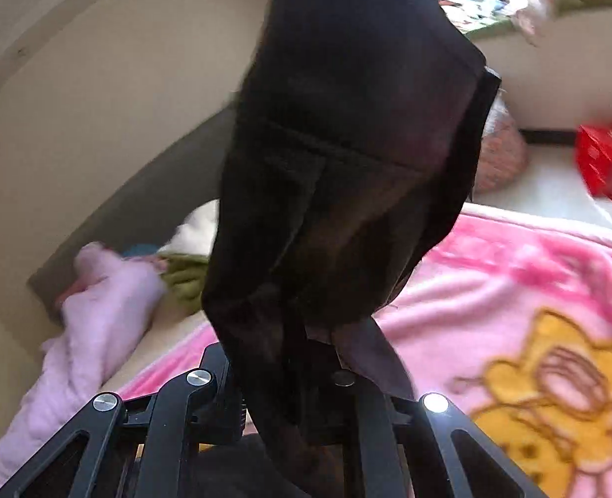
How far away from the viewer does the spot at <124, 248> sit?
Answer: Approximately 1.781 m.
Camera distance of the spot at <194, 260>?
Answer: Approximately 0.885 m.
Checking: how far is the spot at <317, 414> from my camera right now?
Answer: Approximately 0.072 m.
is the spot at <106, 185> further away than 0.8 m from cam
Answer: Yes.
What's the depth of the spot at <461, 293> in this frame?
Answer: Approximately 0.365 m.
Check whether the distance from the camera to the spot at <62, 241> is below 2.7 m.
Answer: Yes.
Camera-to-spot at <314, 397> range?
Answer: Approximately 0.076 m.
how far between the spot at <317, 414> and the spot at <124, 248>
Answer: Approximately 2.095 m.
